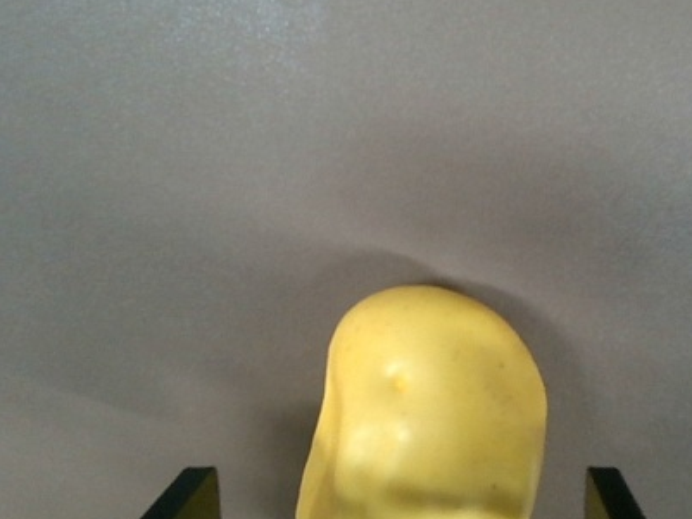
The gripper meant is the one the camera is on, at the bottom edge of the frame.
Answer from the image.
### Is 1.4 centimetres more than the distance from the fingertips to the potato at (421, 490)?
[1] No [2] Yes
[1] No

